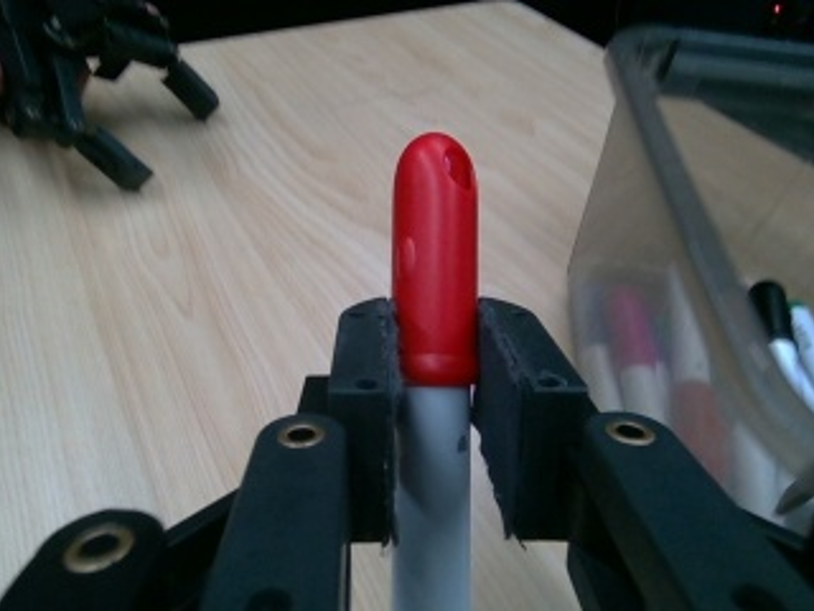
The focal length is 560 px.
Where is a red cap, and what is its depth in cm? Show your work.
Position in the image: (433, 250)
Edge pixels: (393, 259), (476, 259)
Size in the image = 476 − 393 = 83 px
Actual size ≈ 1.6 cm
Depth = focal length × actual size ÷ size in the image = 560 × 1.6 ÷ 83 = 10.8 cm
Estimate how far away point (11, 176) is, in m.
0.35
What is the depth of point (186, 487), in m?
0.22
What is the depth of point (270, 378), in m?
0.26
